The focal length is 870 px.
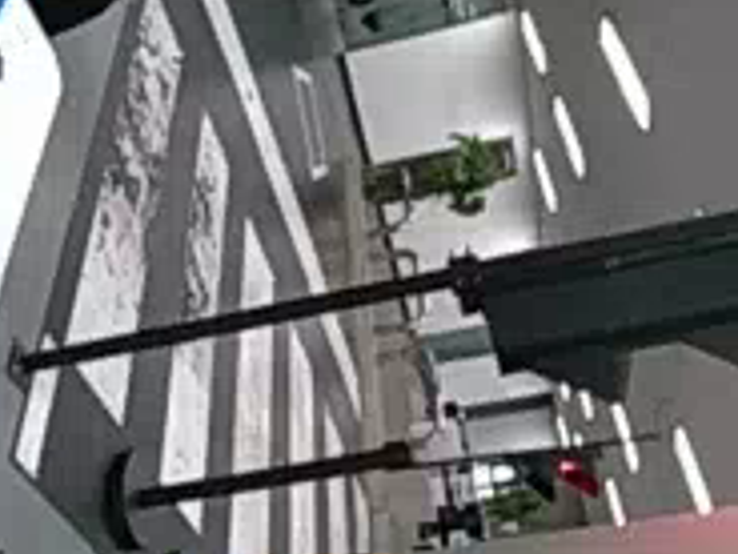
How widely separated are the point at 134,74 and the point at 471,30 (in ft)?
13.985

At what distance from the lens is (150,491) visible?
8.675 ft

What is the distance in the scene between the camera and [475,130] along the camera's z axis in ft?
24.040

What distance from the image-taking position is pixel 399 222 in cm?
736.2

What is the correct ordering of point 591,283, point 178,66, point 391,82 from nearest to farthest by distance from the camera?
1. point 591,283
2. point 178,66
3. point 391,82

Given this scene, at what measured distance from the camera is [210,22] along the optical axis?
5005 mm

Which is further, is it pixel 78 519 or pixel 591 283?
pixel 78 519

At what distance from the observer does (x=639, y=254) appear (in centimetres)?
203.8

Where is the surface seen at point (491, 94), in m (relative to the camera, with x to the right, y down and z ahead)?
(0.986, -1.496, 7.296)

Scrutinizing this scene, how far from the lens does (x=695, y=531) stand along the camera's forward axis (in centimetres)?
227.7

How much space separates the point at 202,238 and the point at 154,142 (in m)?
0.535

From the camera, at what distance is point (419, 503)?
8404 mm

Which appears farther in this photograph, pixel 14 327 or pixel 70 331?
pixel 70 331

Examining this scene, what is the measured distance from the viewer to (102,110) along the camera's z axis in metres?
3.141

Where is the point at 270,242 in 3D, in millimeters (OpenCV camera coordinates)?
(-604, -203, 5254)

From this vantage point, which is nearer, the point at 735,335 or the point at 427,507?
the point at 735,335

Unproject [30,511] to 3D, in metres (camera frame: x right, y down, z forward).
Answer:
(-0.835, 0.577, 2.068)

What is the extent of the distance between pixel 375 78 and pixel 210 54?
2630 mm

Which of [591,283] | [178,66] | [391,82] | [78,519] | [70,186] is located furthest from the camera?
[391,82]

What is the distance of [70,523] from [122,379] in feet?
2.036

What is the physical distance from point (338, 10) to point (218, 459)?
4.862 metres

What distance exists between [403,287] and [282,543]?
282.2cm

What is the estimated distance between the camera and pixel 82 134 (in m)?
2.904
